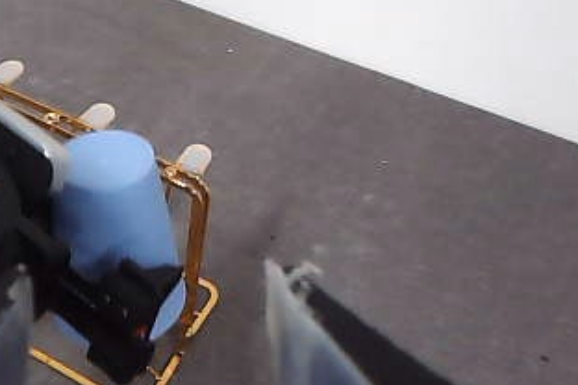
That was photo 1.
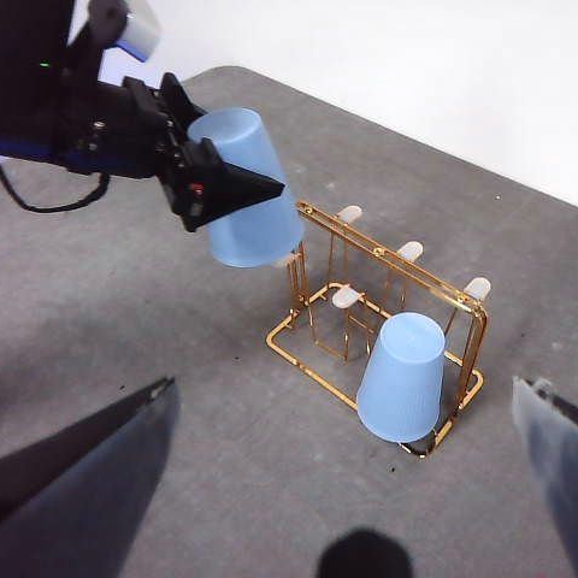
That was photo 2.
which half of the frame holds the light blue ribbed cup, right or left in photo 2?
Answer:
right
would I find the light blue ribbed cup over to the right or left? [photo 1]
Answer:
left
